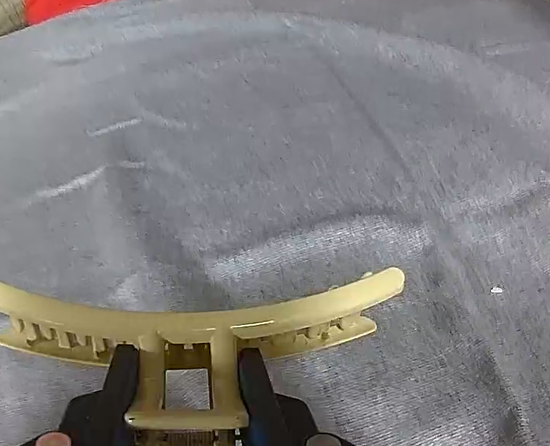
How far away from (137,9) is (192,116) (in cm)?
31.7

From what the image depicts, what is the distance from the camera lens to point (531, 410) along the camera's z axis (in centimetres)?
14.7

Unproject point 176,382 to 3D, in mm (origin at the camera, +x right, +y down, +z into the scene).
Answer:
(-39, 66, 177)

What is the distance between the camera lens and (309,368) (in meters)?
0.180

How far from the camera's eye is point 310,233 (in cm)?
22.8

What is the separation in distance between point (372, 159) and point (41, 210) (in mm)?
226

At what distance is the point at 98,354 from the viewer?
12.0cm

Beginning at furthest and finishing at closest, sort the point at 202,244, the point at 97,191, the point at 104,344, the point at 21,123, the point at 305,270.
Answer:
the point at 21,123 > the point at 97,191 > the point at 202,244 > the point at 305,270 > the point at 104,344

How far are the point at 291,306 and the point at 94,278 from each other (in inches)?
5.76

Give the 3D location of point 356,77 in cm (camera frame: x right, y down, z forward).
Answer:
(6.5, -10.8, 32.8)

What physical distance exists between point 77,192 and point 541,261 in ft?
0.950

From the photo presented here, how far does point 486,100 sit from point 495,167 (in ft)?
0.224

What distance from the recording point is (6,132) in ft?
1.350

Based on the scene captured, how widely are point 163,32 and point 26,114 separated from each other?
18.2 cm

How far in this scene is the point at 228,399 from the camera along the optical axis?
0.344 ft

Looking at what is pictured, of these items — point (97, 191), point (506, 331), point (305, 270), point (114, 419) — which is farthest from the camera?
point (97, 191)

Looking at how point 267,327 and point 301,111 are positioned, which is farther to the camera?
point 301,111

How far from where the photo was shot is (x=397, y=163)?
0.846 feet

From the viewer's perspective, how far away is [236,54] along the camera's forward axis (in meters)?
0.394

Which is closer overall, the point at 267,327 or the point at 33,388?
the point at 267,327

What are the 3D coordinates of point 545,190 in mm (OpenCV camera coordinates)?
(155, -19, 224)

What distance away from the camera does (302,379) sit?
0.580ft

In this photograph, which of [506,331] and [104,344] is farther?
[506,331]
